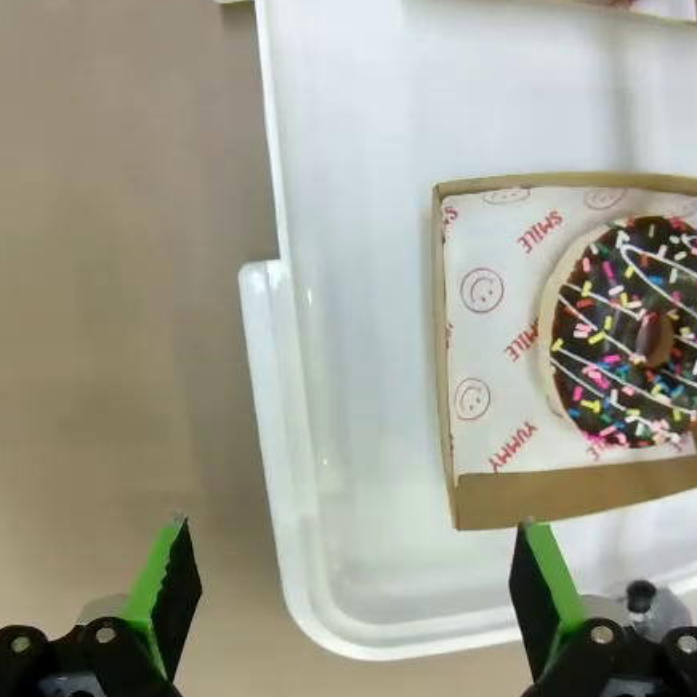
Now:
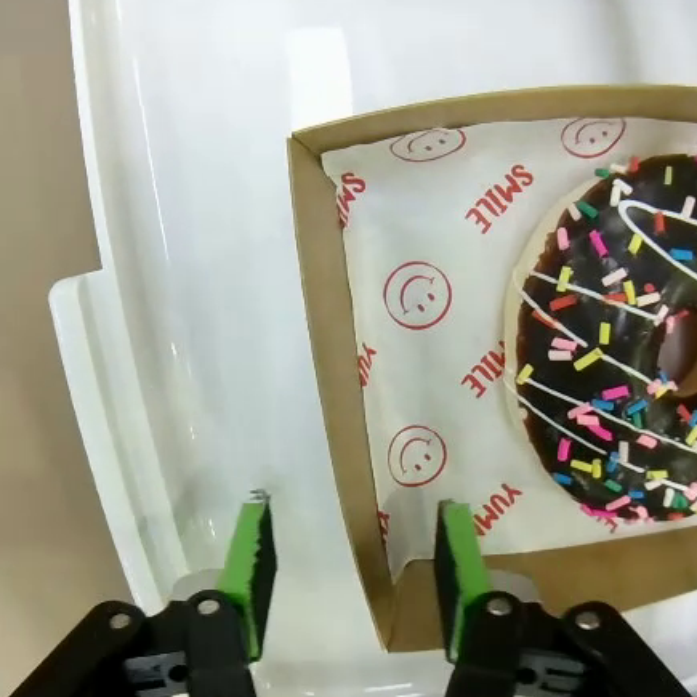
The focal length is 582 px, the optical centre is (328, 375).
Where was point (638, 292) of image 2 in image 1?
[628, 300]
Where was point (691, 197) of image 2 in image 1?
[664, 245]
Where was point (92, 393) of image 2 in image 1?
[264, 343]
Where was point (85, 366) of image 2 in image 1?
[262, 323]
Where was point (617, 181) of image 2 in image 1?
[620, 232]
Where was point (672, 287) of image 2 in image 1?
[647, 298]
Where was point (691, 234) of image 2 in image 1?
[662, 268]
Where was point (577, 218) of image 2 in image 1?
[595, 253]
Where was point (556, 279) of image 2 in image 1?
[581, 288]
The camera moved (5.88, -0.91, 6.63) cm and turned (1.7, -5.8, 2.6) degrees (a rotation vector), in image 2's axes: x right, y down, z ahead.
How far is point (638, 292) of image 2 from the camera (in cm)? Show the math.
Match in image 1: (628, 300)
Lens distortion: too large to triangulate
Estimated depth ≈ 11.0 cm
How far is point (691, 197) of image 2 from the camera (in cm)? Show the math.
Match in image 1: (664, 245)
Lens distortion: too large to triangulate
Estimated depth ≈ 10.7 cm
